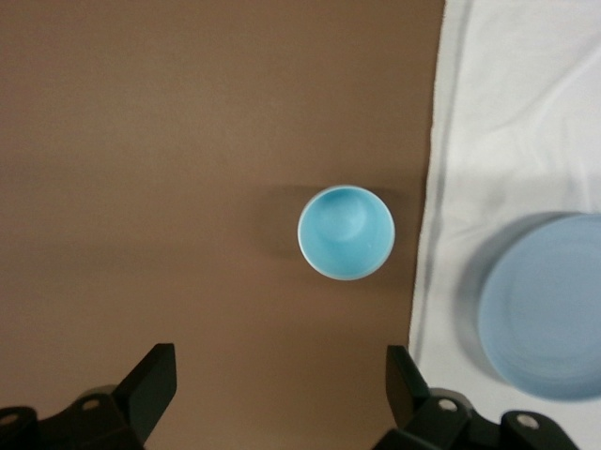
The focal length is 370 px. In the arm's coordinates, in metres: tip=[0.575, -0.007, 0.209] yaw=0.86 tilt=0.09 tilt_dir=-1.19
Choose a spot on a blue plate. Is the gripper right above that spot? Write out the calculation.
Blue plate: at (539, 314)
Where the gripper would land: (302, 254)
Gap right in the picture ≈ 0.245 m
Gap up in the picture ≈ -0.067 m
Picture right, in the arm's axes = (cos(yaw), sin(yaw)) = (cos(0.86), sin(0.86)) = (0.652, 0.758)
Picture up, in the arm's axes = (-sin(yaw), cos(yaw)) = (-0.758, 0.652)
Move = gap right × picture right + gap up × picture up = 0.245 × (0.652, 0.758) + (-0.067) × (-0.758, 0.652) = (0.211, 0.142) m
New position = tip + move = (0.575, -0.007) + (0.211, 0.142) = (0.786, 0.135) m
Length of the move = √(0.211² + 0.142²) = 0.254 m
Lined up (within 0.02 m)? 0.254 ≥ 0.02, so no
